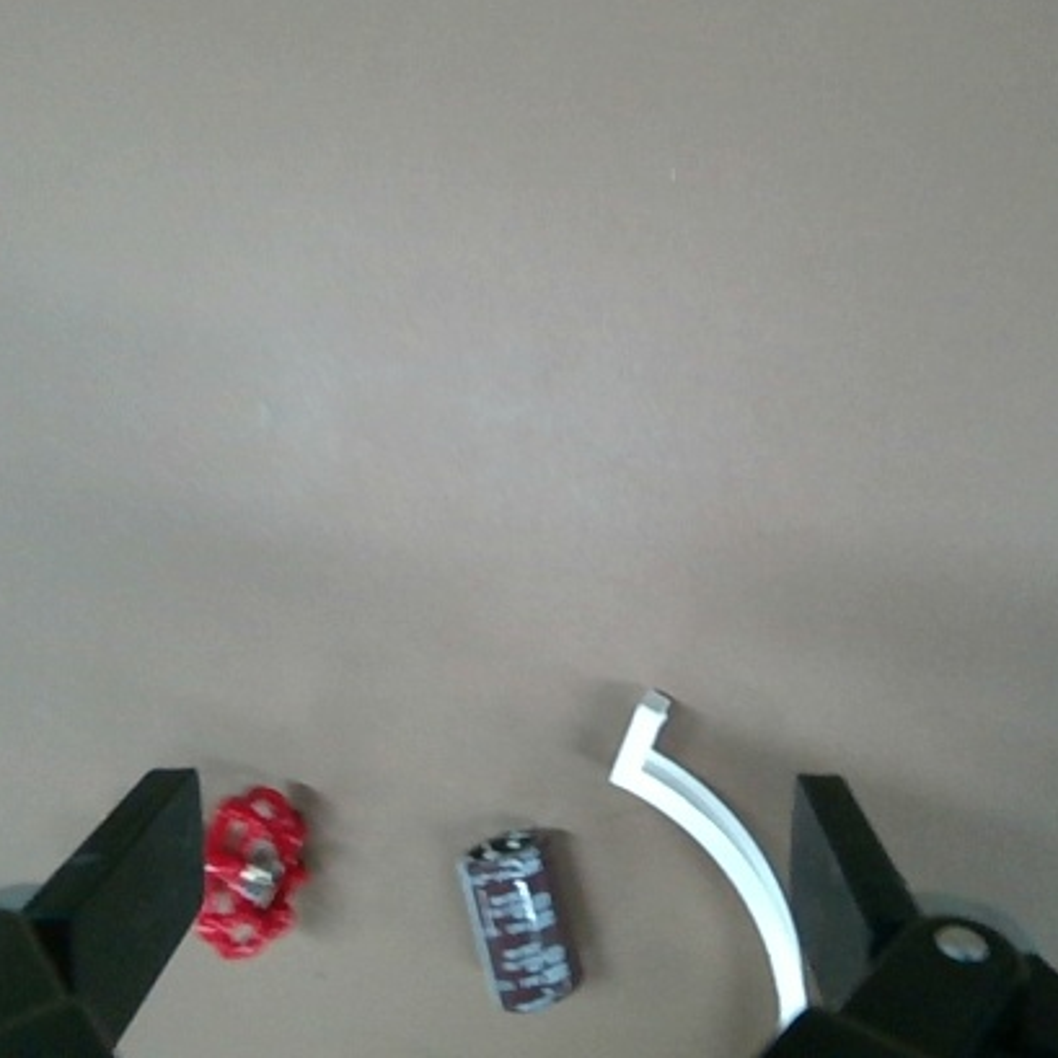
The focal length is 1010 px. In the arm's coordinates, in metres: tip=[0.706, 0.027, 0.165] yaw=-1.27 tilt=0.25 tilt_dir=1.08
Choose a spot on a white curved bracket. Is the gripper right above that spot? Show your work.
White curved bracket: at (650, 774)
Going straight down, the gripper lands at: (623, 682)
Error right in the image ≈ 0.010 m
Error up in the image ≈ -0.025 m
Image right, in the arm's axes = (cos(yaw), sin(yaw)) = (cos(-1.27), sin(-1.27)) = (0.296, -0.955)
Image up, in the arm's axes = (-sin(yaw), cos(yaw)) = (0.955, 0.296)
Move = error right × image right + error up × image up = 0.010 × (0.296, -0.955) + (-0.025) × (0.955, 0.296) = (-0.021, -0.017) m
New position = tip + move = (0.706, 0.027) + (-0.021, -0.017) = (0.685, 0.010) m
Distance to move = √((-0.021)² + (-0.017)²) = 0.027 m
Lined up (within 0.02 m)? 0.027 ≥ 0.02, so no
